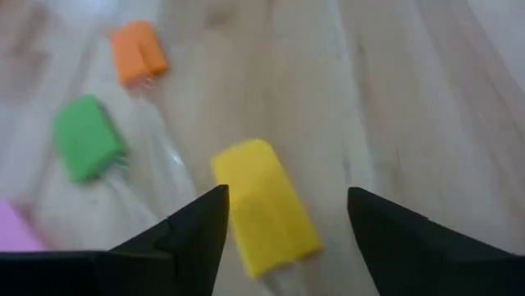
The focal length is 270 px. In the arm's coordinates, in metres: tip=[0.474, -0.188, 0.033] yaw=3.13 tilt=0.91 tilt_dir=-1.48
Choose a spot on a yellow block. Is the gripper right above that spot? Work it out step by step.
Yellow block: pixel (264, 206)
Spot straight below the gripper: (290, 202)
Gap right in the image ~ -0.011 m
Gap up in the image ~ -0.001 m
Image right, in the arm's axes = (cos(yaw), sin(yaw)) = (cos(3.13), sin(3.13)) = (-1.000, 0.012)
Image up, in the arm's axes = (-sin(yaw), cos(yaw)) = (-0.012, -1.000)
Move = gap right * image right + gap up * image up = -0.011 * (-1.000, 0.012) + (-0.001) * (-0.012, -1.000) = (0.011, 0.001) m
Goal = tip + move = (0.474, -0.188) + (0.011, 0.001) = (0.485, -0.187) m
Length of the move = sqrt(0.011**2 + 0.001**2) = 0.011 m
Lined up (within 0.02 m)? 0.011 < 0.02, so yes
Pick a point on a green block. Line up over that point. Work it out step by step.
Green block: pixel (87, 136)
Spot straight below the gripper: (290, 202)
Gap right in the image ~ -0.114 m
Gap up in the image ~ 0.046 m
Image right, in the arm's axes = (cos(yaw), sin(yaw)) = (cos(3.13), sin(3.13)) = (-1.000, 0.012)
Image up, in the arm's axes = (-sin(yaw), cos(yaw)) = (-0.012, -1.000)
Move = gap right * image right + gap up * image up = -0.114 * (-1.000, 0.012) + 0.046 * (-0.012, -1.000) = (0.113, -0.047) m
Goal = tip + move = (0.474, -0.188) + (0.113, -0.047) = (0.587, -0.235) m
Length of the move = sqrt(0.113**2 + (-0.047)**2) = 0.122 m
Lined up already (within 0.02 m)? 0.122 >= 0.02, so no
